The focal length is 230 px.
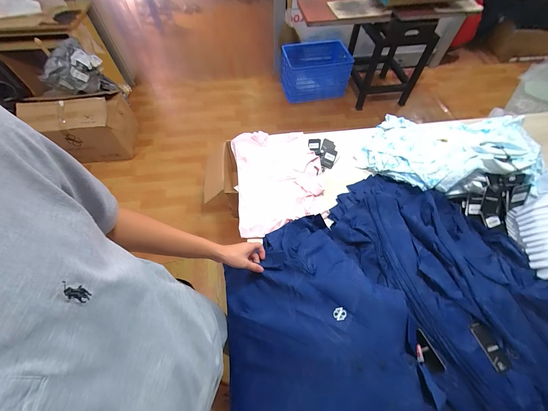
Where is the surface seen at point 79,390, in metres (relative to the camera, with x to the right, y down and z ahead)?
(-0.170, 0.162, 0.203)

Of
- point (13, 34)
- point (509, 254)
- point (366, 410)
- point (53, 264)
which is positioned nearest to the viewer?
point (53, 264)

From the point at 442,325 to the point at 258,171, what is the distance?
2.386 feet

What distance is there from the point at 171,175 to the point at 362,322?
1737mm

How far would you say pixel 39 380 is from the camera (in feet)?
0.58

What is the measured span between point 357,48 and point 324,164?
5.704 feet

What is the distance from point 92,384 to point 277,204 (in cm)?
67.3

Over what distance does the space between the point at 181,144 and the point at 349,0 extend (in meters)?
1.57

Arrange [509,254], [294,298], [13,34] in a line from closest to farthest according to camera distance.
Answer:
[294,298] → [509,254] → [13,34]

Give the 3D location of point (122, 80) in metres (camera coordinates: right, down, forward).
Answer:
(-1.434, -1.178, 2.200)

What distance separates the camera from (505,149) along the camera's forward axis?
754 millimetres

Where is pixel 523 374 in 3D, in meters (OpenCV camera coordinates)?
(0.558, 0.377, 0.521)

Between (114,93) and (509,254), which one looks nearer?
(509,254)

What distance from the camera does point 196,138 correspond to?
1.93m

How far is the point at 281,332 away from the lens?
0.56 meters

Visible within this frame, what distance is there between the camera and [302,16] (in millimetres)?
1888

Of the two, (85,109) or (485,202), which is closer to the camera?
(485,202)

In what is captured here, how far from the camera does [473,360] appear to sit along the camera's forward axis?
0.53 metres

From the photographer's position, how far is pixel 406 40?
1755 millimetres

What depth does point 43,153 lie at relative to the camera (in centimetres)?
23.0

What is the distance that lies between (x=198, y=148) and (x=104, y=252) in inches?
69.62

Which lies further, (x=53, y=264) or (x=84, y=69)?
(x=84, y=69)

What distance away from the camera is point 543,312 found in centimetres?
57.1
